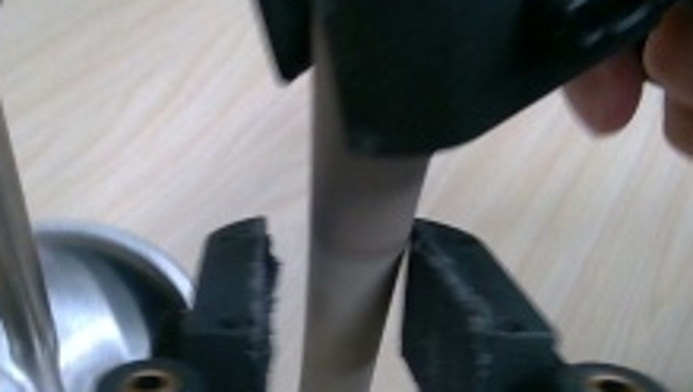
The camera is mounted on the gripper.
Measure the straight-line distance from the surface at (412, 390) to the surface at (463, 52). about 24.6 cm
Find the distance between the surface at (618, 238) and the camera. about 39.1 cm
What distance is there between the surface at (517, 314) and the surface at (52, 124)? about 34.8 cm
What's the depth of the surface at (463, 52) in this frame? about 7.5 cm
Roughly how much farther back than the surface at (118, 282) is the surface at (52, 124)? about 6.8 cm
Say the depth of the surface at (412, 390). about 29.9 cm
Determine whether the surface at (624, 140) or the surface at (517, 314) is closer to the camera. the surface at (517, 314)
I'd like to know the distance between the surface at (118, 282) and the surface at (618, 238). about 26.7 cm
